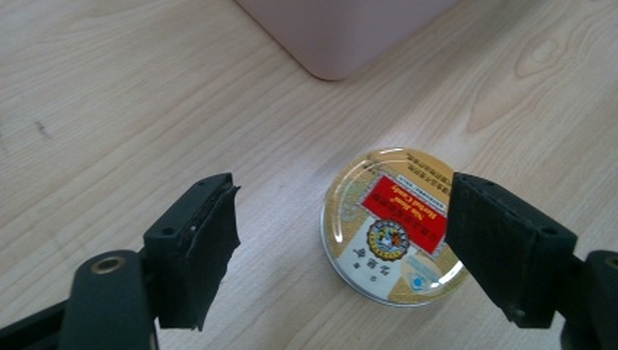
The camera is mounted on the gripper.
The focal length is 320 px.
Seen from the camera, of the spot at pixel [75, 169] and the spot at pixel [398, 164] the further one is the spot at pixel [75, 169].
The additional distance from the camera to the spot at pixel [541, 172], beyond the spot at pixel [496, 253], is ten centimetres.
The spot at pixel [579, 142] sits eighteen centimetres from the camera.
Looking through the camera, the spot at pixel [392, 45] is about twenty centimetres away.
